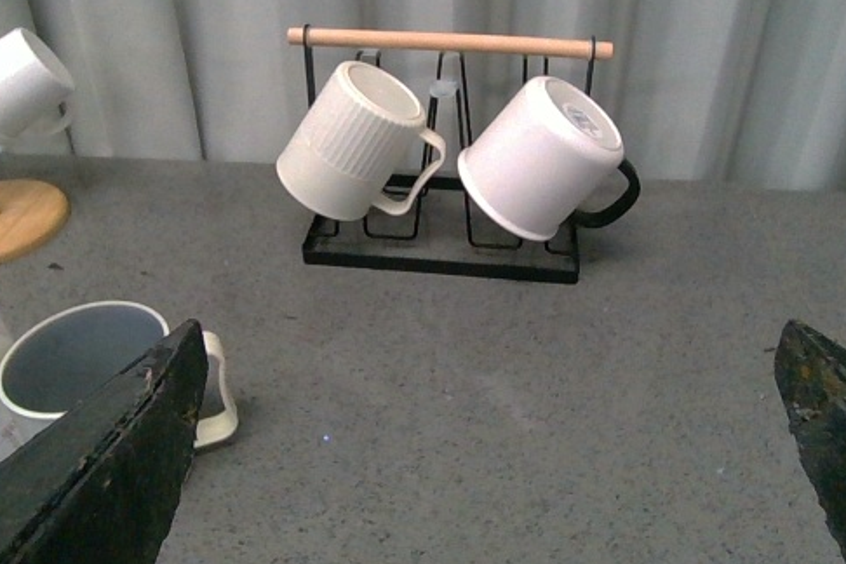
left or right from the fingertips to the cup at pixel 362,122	Left
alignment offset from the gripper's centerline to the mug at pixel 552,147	Right: 3 in and down: 6 in
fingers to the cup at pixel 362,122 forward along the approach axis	14 in
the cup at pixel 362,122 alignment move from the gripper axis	Left: 2 in and down: 5 in
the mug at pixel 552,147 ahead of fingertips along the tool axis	13 in
